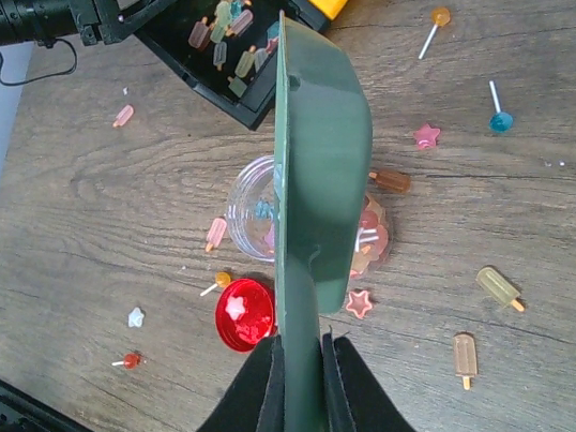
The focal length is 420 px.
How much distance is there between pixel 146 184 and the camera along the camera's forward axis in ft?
1.627

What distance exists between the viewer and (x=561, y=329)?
262mm

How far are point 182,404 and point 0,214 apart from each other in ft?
1.551

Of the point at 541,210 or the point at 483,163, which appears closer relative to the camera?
the point at 541,210

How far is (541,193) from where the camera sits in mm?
281

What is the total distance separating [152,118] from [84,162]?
0.134 metres

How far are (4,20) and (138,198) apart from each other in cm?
21.3

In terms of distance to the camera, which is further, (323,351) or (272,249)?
(272,249)

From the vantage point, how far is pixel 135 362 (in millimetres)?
447

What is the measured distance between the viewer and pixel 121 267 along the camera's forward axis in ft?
1.614

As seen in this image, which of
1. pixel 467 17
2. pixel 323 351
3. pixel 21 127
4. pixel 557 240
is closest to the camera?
pixel 323 351

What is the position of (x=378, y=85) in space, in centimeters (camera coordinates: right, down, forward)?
(7.9, -11.4, 36.0)

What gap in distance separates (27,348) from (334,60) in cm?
61.0

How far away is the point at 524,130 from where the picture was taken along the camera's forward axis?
0.293 meters

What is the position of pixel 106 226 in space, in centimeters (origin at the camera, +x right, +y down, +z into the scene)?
(-22.5, 1.3, 52.0)

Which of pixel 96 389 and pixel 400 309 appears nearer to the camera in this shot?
pixel 400 309

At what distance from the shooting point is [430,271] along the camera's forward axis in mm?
310

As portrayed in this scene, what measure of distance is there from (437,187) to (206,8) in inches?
13.51

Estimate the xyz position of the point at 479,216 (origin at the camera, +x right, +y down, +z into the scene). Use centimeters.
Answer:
(13.9, 0.0, 29.9)

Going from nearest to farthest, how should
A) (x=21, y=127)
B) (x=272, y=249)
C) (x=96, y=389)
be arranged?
(x=272, y=249), (x=96, y=389), (x=21, y=127)

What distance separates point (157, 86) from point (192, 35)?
0.081 meters

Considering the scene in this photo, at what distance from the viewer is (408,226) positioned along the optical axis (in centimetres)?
32.5

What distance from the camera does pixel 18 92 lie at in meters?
0.749
